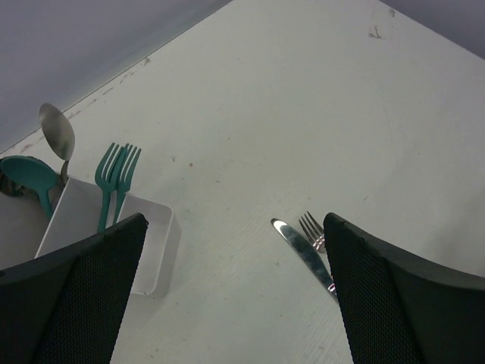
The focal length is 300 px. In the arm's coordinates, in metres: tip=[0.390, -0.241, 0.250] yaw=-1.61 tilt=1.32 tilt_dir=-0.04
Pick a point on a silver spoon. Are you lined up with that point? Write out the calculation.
Silver spoon: pixel (57, 136)
Where the gripper would land, going straight down: (231, 294)
Error right in the image ≈ -0.151 m
Error up in the image ≈ 0.106 m
Image right, in the arm's axes = (cos(yaw), sin(yaw)) = (cos(-1.61), sin(-1.61)) = (-0.039, -0.999)
Image up, in the arm's axes = (-sin(yaw), cos(yaw)) = (0.999, -0.039)
Move = error right · image right + error up · image up = -0.151 · (-0.039, -0.999) + 0.106 · (0.999, -0.039) = (0.112, 0.147) m
Goal = tip + move = (0.390, -0.241) + (0.112, 0.147) = (0.502, -0.094) m
Distance to move = √(0.112² + 0.147²) = 0.185 m
Lined up (within 0.02 m)? 0.185 ≥ 0.02, so no
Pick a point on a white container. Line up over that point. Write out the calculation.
White container: pixel (155, 239)
Where the gripper would land, going straight down: (231, 294)
Error right in the image ≈ -0.098 m
Error up in the image ≈ 0.064 m
Image right, in the arm's axes = (cos(yaw), sin(yaw)) = (cos(-1.61), sin(-1.61)) = (-0.039, -0.999)
Image up, in the arm's axes = (-sin(yaw), cos(yaw)) = (0.999, -0.039)
Move = error right · image right + error up · image up = -0.098 · (-0.039, -0.999) + 0.064 · (0.999, -0.039) = (0.068, 0.095) m
Goal = tip + move = (0.390, -0.241) + (0.068, 0.095) = (0.458, -0.146) m
Distance to move = √(0.068² + 0.095²) = 0.117 m
Lined up before the move (within 0.02 m)? 0.117 ≥ 0.02, so no
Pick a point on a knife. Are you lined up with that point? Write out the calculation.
Knife: pixel (303, 254)
Where the gripper would land, going straight down: (231, 294)
Error right in the image ≈ 0.092 m
Error up in the image ≈ 0.049 m
Image right, in the arm's axes = (cos(yaw), sin(yaw)) = (cos(-1.61), sin(-1.61)) = (-0.039, -0.999)
Image up, in the arm's axes = (-sin(yaw), cos(yaw)) = (0.999, -0.039)
Move = error right · image right + error up · image up = 0.092 · (-0.039, -0.999) + 0.049 · (0.999, -0.039) = (0.045, -0.094) m
Goal = tip + move = (0.390, -0.241) + (0.045, -0.094) = (0.435, -0.335) m
Distance to move = √(0.045² + (-0.094)²) = 0.104 m
Lined up (within 0.02 m)? 0.104 ≥ 0.02, so no
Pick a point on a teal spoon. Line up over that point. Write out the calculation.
Teal spoon: pixel (26, 178)
Where the gripper would land, going straight down: (231, 294)
Error right in the image ≈ -0.182 m
Error up in the image ≈ 0.077 m
Image right, in the arm's axes = (cos(yaw), sin(yaw)) = (cos(-1.61), sin(-1.61)) = (-0.039, -0.999)
Image up, in the arm's axes = (-sin(yaw), cos(yaw)) = (0.999, -0.039)
Move = error right · image right + error up · image up = -0.182 · (-0.039, -0.999) + 0.077 · (0.999, -0.039) = (0.084, 0.179) m
Goal = tip + move = (0.390, -0.241) + (0.084, 0.179) = (0.474, -0.062) m
Distance to move = √(0.084² + 0.179²) = 0.198 m
Lined up before the move (within 0.02 m)? 0.198 ≥ 0.02, so no
